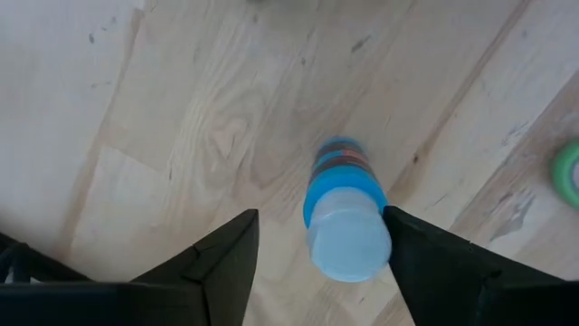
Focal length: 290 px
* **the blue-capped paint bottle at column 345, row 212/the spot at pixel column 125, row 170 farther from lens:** the spot at pixel column 125, row 170
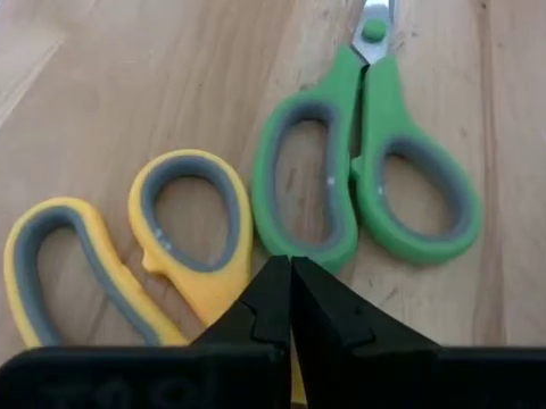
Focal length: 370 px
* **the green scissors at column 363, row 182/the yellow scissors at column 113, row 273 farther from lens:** the green scissors
